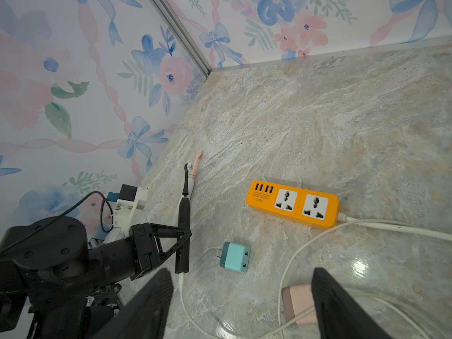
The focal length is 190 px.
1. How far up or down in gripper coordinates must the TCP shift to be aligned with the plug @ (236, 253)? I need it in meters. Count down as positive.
0.181
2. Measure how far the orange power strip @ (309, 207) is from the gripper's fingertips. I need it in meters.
0.230
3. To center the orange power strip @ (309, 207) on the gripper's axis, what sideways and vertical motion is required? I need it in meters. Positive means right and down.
[0.102, 0.097]
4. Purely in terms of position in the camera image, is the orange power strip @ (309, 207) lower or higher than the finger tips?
Higher.
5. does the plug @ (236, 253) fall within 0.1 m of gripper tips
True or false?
False.
